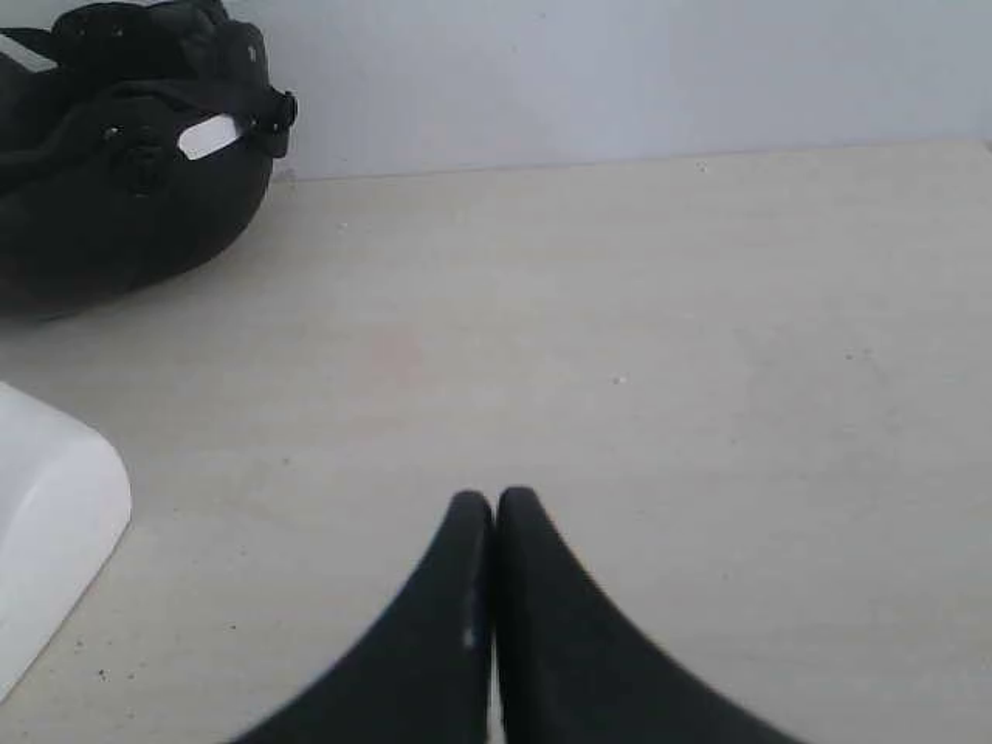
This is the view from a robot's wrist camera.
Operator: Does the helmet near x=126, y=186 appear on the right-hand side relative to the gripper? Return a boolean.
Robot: False
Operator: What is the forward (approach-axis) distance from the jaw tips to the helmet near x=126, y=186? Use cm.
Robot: The remaining forward travel before the fingers are even with the helmet near x=126, y=186 is 33 centimeters.
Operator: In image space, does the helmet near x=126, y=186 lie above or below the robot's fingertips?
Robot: The helmet near x=126, y=186 appears above the robot's fingertips in the picture.
